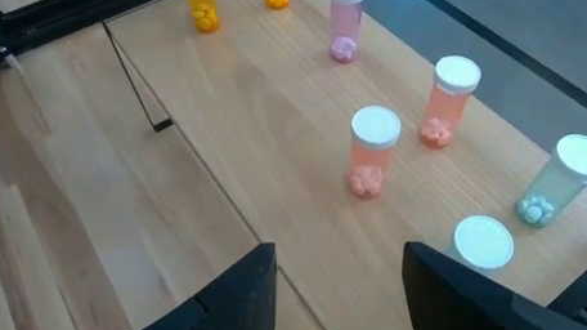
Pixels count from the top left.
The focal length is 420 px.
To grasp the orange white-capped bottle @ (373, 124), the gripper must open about 0.9 in.
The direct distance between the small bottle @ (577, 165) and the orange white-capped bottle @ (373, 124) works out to 4.1 in.
